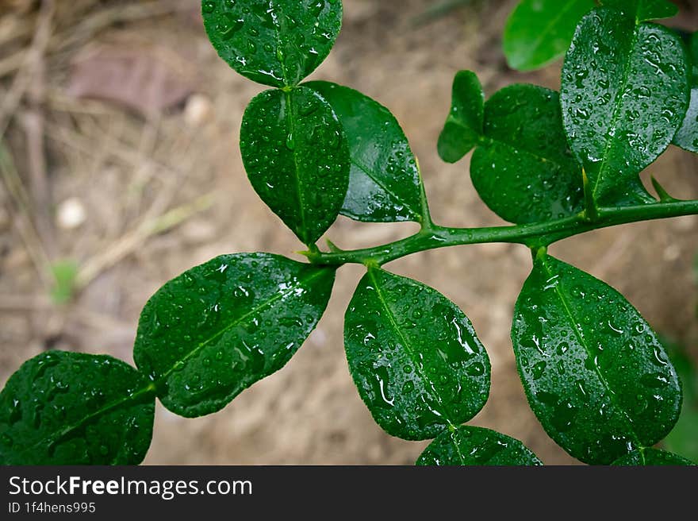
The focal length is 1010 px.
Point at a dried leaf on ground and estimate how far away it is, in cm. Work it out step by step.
Pixel: (132, 79)
Endpoints: (71, 74), (192, 83)
Apparent size = √((192 − 71)² + (83 − 74)²) = 121 px
Actual size ≈ 7.5 cm
Depth = focal length × actual size ÷ apparent size = 1010 × 7.5 ÷ 121 = 62.6 cm
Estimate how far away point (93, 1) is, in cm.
63.6
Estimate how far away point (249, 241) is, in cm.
58.8
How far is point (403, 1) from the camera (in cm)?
60.6
